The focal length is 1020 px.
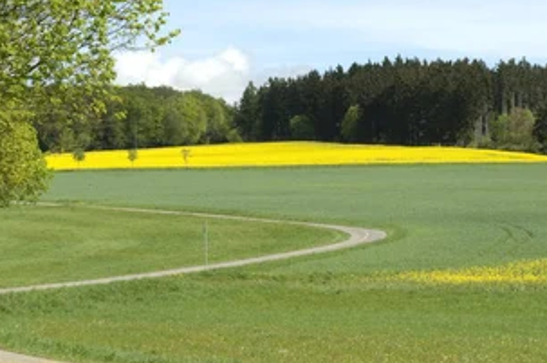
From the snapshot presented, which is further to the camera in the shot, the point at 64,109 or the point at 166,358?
the point at 166,358

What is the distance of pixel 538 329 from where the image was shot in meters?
27.3

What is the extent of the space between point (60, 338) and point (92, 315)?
5626 mm

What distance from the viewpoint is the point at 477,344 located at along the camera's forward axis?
2418cm

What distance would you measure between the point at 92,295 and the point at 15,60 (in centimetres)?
1950

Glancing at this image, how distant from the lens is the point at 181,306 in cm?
3381

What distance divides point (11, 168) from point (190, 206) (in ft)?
134

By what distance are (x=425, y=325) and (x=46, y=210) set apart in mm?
48684

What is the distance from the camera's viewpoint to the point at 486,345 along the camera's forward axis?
23.9 meters

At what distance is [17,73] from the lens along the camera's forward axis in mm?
16320

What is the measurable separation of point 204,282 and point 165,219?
2819 cm

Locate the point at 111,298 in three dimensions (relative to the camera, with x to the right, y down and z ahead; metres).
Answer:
(-5.53, 3.99, 34.60)

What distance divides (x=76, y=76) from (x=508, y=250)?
116 ft

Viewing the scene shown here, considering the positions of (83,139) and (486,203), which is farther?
(486,203)

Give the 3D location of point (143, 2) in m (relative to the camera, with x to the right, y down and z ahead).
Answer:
(-2.10, -2.89, 16.65)

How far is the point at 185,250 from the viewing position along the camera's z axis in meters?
52.1

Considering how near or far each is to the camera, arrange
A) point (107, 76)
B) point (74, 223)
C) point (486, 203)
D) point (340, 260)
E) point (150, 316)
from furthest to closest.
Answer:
point (486, 203)
point (74, 223)
point (340, 260)
point (150, 316)
point (107, 76)

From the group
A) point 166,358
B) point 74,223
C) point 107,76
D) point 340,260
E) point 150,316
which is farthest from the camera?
point 74,223

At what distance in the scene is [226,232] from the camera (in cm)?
5891

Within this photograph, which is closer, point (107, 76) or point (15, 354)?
point (107, 76)

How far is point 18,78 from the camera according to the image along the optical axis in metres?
16.3

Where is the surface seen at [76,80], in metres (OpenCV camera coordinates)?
(-3.20, -1.64, 16.68)

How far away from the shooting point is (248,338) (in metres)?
25.8
